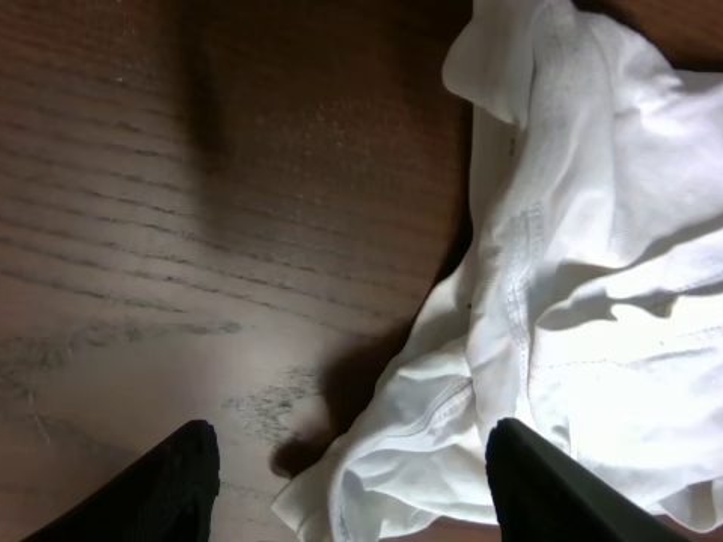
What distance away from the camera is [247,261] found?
15.2 centimetres

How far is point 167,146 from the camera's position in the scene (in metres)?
0.14

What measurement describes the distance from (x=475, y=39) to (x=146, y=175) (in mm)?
99

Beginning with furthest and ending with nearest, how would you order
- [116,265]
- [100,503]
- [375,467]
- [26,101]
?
[375,467] → [116,265] → [26,101] → [100,503]

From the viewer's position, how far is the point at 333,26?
132mm

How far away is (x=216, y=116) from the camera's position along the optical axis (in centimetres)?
13.4

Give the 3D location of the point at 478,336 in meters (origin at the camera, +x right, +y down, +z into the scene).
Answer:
(0.036, 0.020, 0.150)

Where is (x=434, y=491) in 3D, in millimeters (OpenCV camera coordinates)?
(27, 80, 178)

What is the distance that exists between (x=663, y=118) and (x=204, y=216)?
140 millimetres

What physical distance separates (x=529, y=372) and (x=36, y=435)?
0.539 ft

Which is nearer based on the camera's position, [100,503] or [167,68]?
[100,503]

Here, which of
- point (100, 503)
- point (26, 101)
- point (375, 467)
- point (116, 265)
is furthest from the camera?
point (375, 467)

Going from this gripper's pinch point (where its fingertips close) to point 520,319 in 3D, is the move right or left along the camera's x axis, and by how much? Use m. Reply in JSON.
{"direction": "right", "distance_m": 0.051}

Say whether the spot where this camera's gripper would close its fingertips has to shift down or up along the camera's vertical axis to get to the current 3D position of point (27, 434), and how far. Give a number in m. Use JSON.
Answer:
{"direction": "down", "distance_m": 0.020}

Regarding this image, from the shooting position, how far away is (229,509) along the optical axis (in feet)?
0.62

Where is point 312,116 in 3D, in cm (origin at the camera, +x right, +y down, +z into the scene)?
(-1.4, -4.4, 14.0)

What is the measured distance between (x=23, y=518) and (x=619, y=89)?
0.24 meters

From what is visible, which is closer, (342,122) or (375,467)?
(342,122)

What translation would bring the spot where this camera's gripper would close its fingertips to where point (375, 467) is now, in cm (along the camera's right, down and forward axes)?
(0.7, 3.6, 7.7)

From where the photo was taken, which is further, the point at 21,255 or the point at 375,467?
the point at 375,467

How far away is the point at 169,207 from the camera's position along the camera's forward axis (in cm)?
14.1

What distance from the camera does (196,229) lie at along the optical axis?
0.14m

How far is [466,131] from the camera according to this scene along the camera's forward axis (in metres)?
0.15

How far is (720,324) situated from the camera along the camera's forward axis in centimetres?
16.7

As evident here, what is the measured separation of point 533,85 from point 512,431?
9.0cm

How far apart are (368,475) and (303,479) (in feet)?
0.09

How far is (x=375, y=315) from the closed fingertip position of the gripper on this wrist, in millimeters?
77
